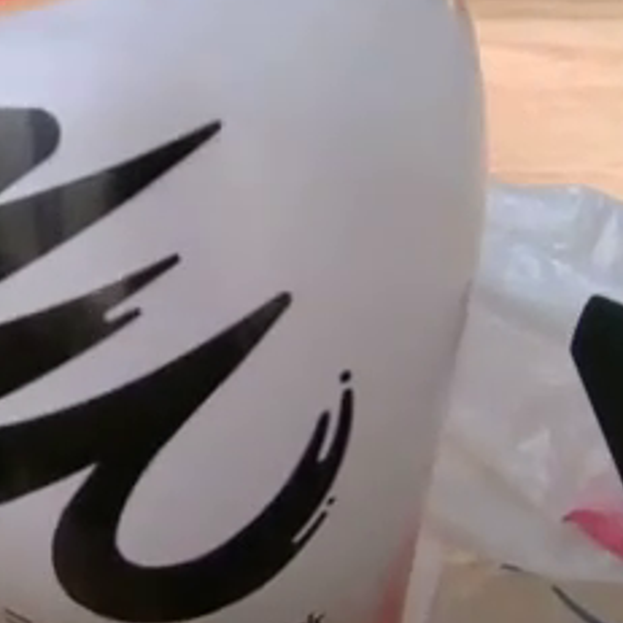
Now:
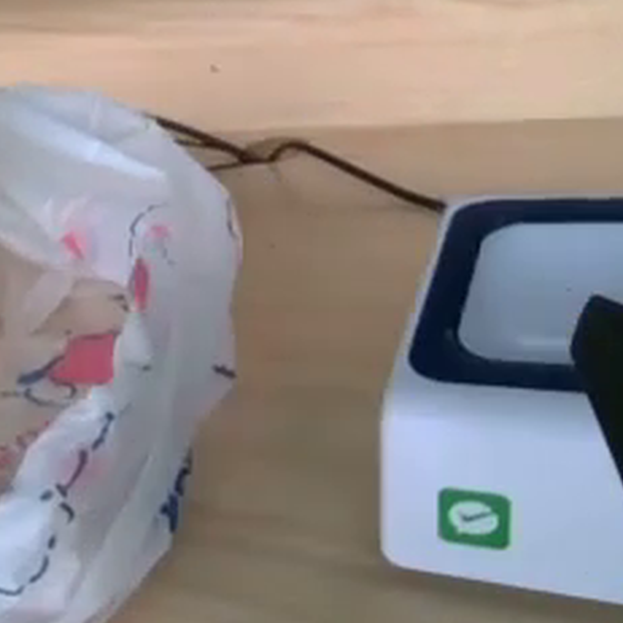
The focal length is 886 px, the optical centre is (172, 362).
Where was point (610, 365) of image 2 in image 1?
on the gripper
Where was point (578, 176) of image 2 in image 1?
out of view
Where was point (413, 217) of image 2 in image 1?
out of view
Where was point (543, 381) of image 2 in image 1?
out of view
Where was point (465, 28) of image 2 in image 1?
out of view
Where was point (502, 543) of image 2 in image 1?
out of view
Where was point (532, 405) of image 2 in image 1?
out of view
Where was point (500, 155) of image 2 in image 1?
out of view
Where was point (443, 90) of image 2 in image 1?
out of view
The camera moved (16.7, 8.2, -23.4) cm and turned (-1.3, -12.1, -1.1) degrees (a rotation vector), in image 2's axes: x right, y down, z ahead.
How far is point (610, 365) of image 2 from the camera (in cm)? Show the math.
Match in image 1: it moves with the camera, so can't triangulate
Depth by eye ≈ 11.2 cm
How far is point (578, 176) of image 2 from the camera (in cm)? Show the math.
Match in image 1: out of view, so can't triangulate
Depth by eye ≈ 45.8 cm
